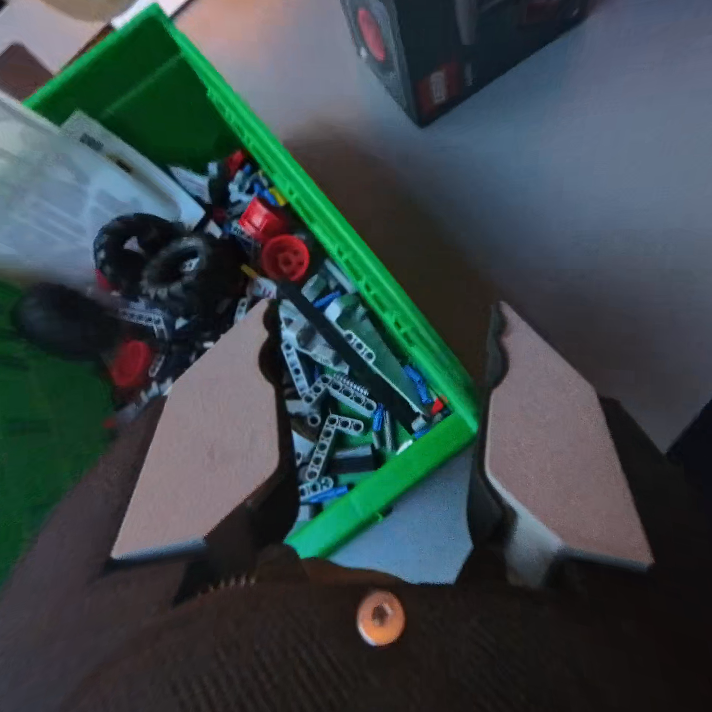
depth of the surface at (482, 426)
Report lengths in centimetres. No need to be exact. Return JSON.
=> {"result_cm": 8}
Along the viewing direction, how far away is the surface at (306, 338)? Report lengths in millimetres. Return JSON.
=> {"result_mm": 239}
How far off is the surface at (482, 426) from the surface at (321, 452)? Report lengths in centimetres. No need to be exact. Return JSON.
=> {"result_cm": 16}
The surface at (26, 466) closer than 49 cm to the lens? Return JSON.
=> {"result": true}
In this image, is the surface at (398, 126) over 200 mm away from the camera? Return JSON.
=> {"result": true}
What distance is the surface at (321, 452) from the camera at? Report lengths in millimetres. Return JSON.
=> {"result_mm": 232}
